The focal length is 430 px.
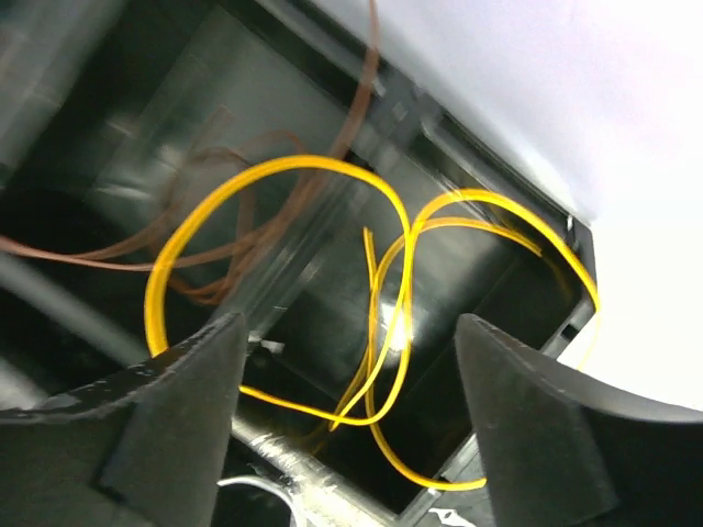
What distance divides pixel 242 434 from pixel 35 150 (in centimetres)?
14.7

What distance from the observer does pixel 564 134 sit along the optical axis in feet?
0.568

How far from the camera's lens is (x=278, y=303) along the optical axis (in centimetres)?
18.1

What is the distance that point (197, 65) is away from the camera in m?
0.234

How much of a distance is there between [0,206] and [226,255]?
0.341 feet

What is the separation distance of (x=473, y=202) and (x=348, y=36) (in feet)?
0.363

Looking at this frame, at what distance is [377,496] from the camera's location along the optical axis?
198 millimetres

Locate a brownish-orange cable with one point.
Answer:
[248, 206]

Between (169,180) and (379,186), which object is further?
(169,180)

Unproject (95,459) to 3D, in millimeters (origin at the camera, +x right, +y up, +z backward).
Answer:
(-39, -29, -64)

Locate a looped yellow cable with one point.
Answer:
(401, 275)

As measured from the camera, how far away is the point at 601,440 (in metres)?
0.064

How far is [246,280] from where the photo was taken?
0.179 m

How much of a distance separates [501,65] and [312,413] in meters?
0.185

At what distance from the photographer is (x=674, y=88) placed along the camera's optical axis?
11.5cm

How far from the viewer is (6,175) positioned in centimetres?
17.0

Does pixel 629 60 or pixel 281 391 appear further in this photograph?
pixel 281 391

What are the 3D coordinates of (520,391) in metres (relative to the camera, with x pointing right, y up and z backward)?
(0.036, -0.027, -0.095)

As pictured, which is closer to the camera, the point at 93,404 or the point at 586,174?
the point at 93,404
